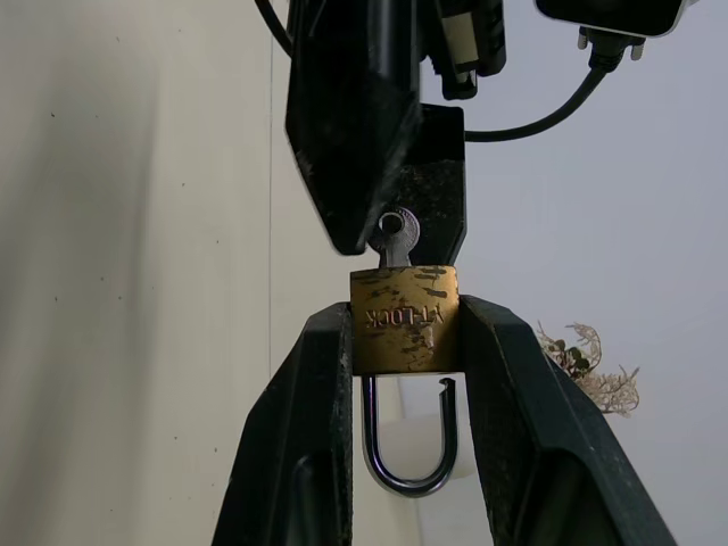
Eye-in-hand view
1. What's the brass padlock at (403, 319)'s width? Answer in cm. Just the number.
2.2
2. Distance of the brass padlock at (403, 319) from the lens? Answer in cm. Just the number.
9.4
